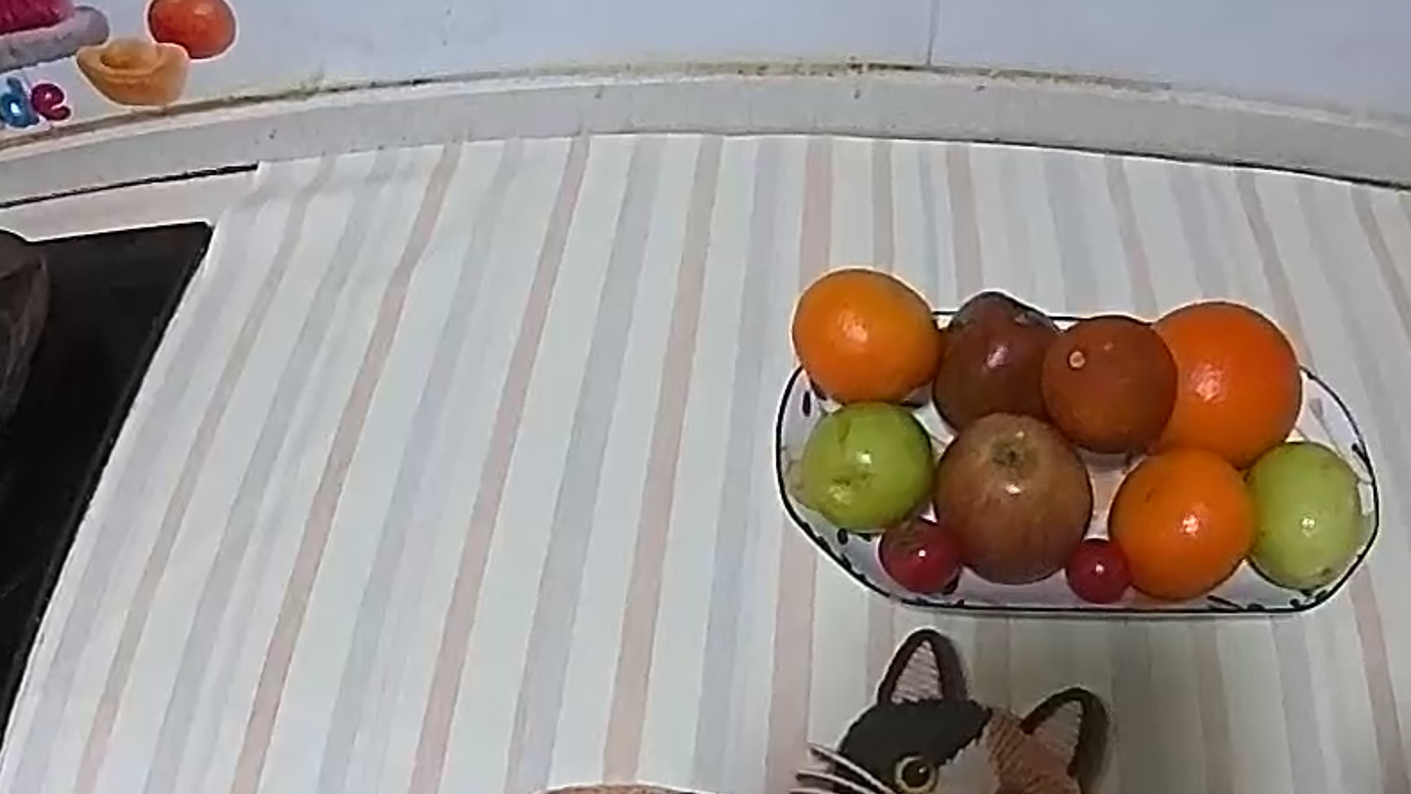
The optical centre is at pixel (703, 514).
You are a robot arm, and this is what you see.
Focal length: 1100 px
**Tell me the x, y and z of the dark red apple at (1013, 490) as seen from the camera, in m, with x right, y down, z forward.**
[0.113, -0.016, 0.409]

